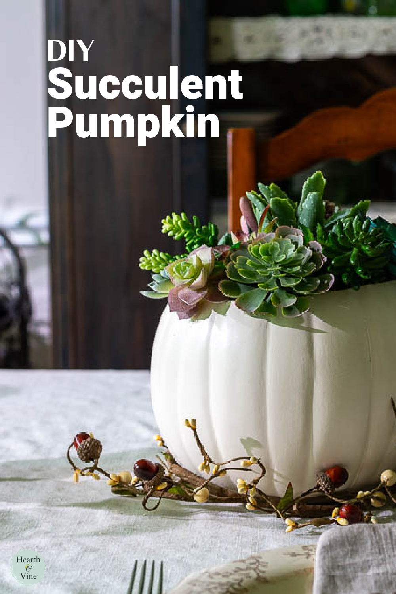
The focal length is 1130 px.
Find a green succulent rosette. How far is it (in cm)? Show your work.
Position in the image: (276, 274)
Opposite edges: (220, 289), (324, 261)
Apparent size = sqrt((324 - 220)^2 + (289 - 261)^2) = 108 px
True size: about 9.2 cm
Distance = focal length * true size / apparent size = 1130 * 9.2 / 108 = 96.3 cm
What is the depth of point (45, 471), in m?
1.140
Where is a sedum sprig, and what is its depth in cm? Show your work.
Position in the image: (190, 231)
Opposite edges: (162, 221), (217, 240)
Apparent size = sqrt((217 - 162)^2 + (240 - 221)^2) = 58 px
True size: about 5.4 cm
Distance = focal length * true size / apparent size = 1130 * 5.4 / 58 = 105.2 cm
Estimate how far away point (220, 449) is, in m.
0.996
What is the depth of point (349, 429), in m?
0.970
